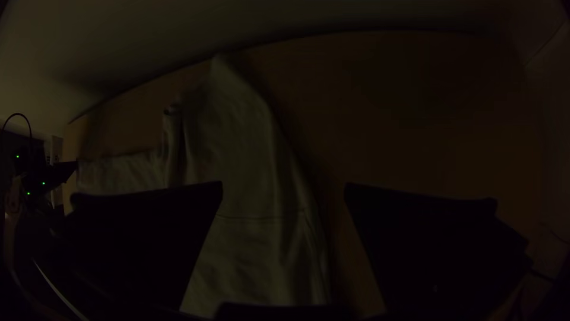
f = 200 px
From where the picture was taken, point x=404, y=57 is about 173 millimeters away.
Of point x=246, y=24 and point x=146, y=129, the camera is farther from point x=146, y=129.
Looking at point x=447, y=170 and point x=214, y=69, what sits nearer the lens is point x=447, y=170.
Relative to the camera, point x=312, y=16 sits at a depth of 203 millimeters.
A string stretched from point x=214, y=266 to point x=404, y=57 would measure 306 millimeters.
The distance from the camera to point x=214, y=266 is 186 millimeters.
